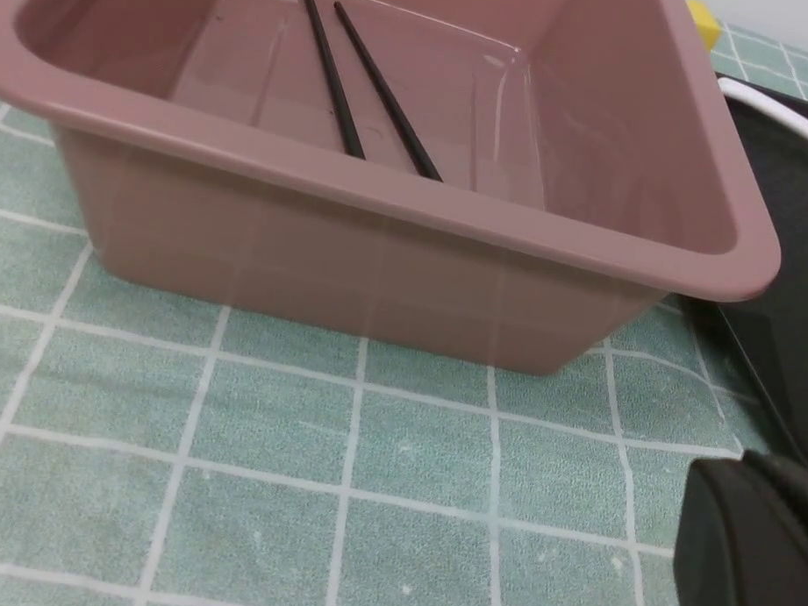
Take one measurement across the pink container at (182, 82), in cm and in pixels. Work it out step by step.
Real size ≈ 20.0 cm
Edges: (73, 184), (755, 184)
Apparent size = 755 - 73 = 682 px
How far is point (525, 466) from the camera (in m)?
0.258
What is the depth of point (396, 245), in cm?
21.6
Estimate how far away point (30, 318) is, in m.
0.235
